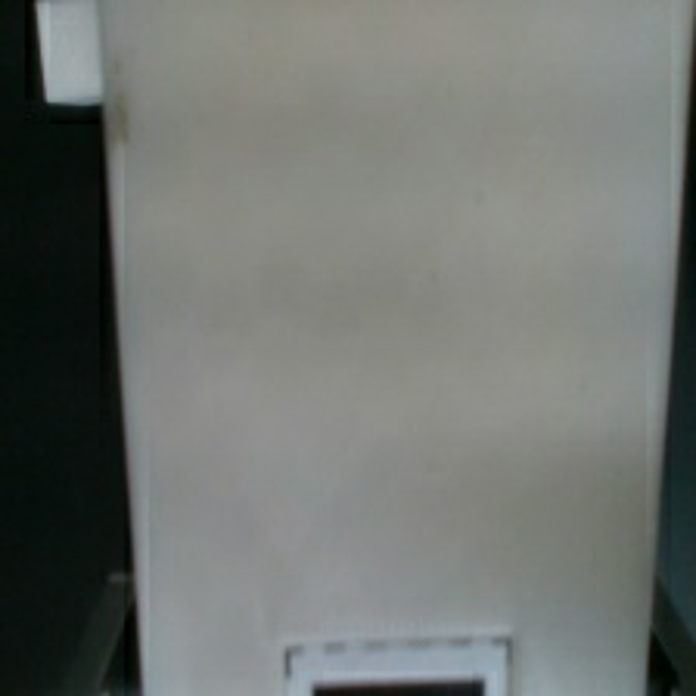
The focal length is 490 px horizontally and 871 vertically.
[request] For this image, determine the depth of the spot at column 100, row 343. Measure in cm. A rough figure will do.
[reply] The camera is 23 centimetres from the spot at column 100, row 343.
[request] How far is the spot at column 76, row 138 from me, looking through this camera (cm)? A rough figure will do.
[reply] The camera is 22 centimetres from the spot at column 76, row 138.
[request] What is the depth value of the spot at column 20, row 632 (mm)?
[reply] Estimated at 248 millimetres.
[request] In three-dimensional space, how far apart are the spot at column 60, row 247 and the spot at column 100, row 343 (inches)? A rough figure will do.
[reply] Around 1 inch, point to point.
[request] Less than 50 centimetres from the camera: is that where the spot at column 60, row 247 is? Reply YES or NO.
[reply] YES
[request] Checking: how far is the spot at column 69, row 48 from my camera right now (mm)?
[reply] Somewhere near 183 millimetres.
